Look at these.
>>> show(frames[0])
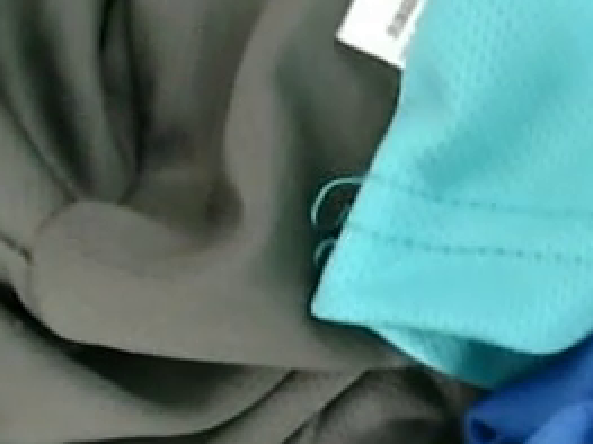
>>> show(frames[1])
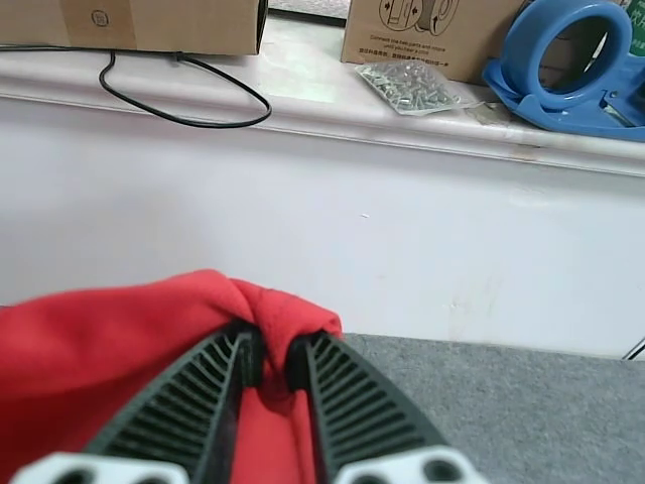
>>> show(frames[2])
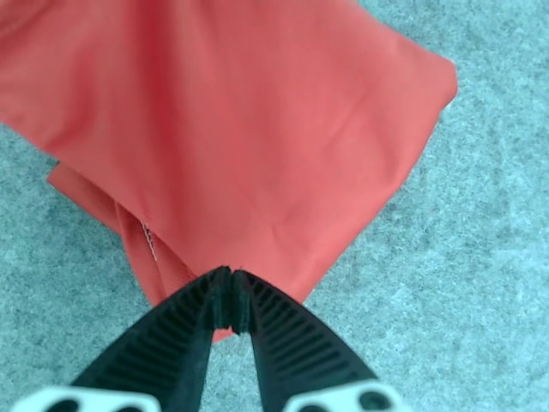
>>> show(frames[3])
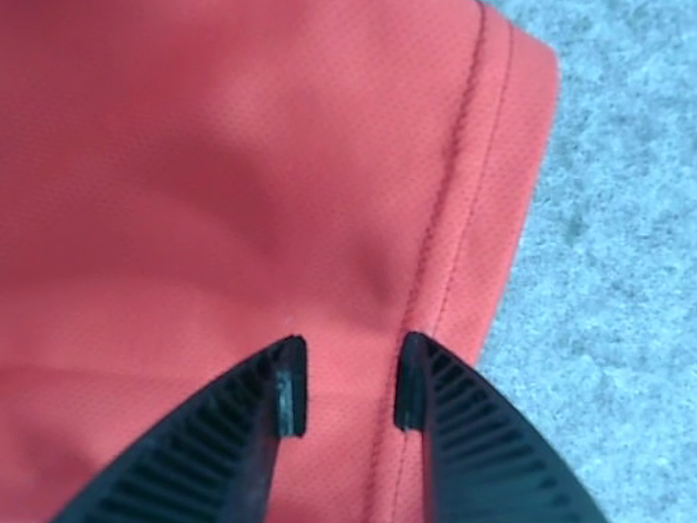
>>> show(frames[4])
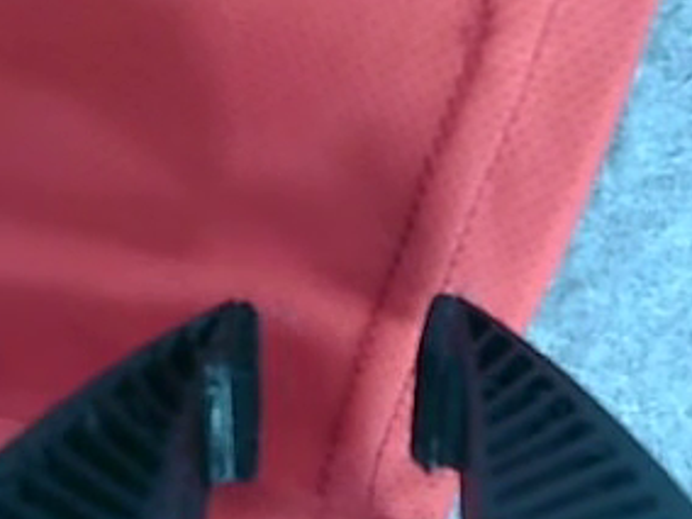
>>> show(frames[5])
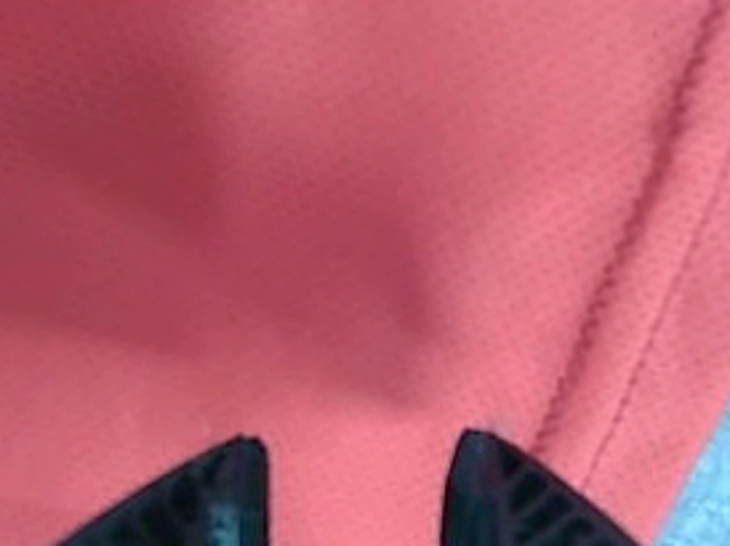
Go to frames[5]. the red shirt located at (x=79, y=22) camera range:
14 cm
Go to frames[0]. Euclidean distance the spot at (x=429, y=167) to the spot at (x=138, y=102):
4 cm
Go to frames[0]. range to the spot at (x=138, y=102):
15 cm
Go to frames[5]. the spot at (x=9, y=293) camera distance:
15 cm
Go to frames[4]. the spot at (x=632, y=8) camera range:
13 cm
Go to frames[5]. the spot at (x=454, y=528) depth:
12 cm
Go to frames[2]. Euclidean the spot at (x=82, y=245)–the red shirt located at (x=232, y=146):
9 cm
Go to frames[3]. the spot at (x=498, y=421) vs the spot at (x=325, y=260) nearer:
the spot at (x=498, y=421)
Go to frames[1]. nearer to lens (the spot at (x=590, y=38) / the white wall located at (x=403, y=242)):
the spot at (x=590, y=38)
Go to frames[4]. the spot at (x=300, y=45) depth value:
13 cm
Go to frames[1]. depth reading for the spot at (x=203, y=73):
35 cm
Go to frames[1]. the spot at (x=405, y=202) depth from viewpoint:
41 cm
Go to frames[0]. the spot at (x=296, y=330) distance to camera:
13 cm
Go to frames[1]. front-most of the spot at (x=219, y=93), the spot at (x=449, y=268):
the spot at (x=219, y=93)
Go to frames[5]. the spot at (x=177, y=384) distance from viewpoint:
15 cm
